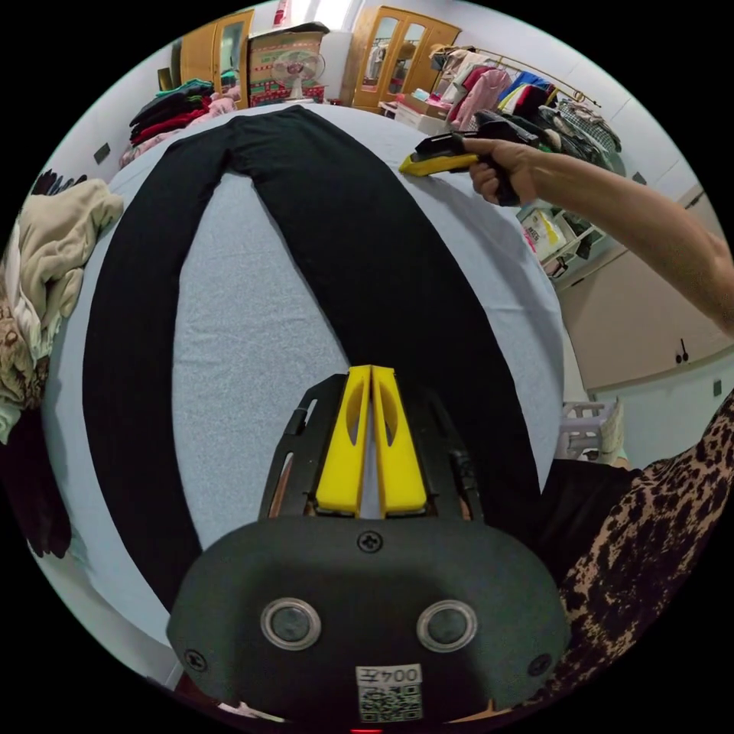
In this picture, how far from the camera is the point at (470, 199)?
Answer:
approx. 339 millimeters
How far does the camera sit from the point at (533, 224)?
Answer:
approx. 1279 millimeters
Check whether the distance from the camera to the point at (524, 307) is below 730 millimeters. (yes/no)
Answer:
yes
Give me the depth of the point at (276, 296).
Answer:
approx. 230 millimeters
